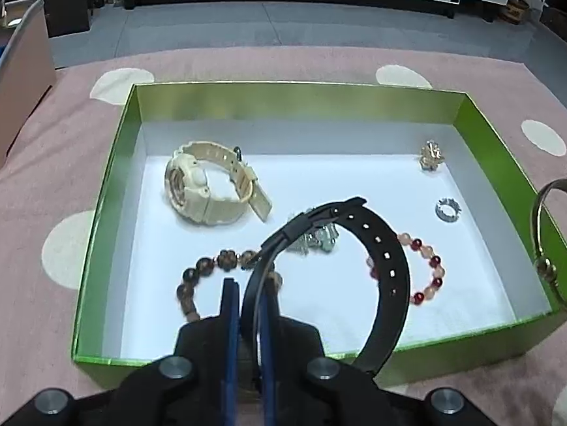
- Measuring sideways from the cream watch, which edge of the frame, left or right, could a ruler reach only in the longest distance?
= right
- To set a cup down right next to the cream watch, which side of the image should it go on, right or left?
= left
